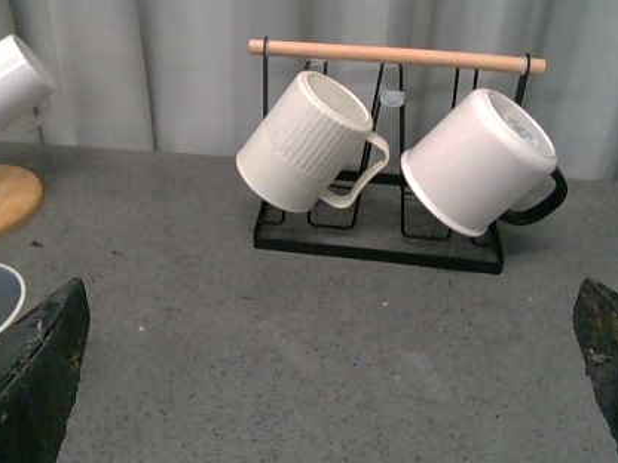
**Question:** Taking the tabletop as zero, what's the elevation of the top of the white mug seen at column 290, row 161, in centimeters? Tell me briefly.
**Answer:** Its top is 16.0 cm up.

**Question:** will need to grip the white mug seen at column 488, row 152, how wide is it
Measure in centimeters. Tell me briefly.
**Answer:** Somewhere near 10.8 cm.

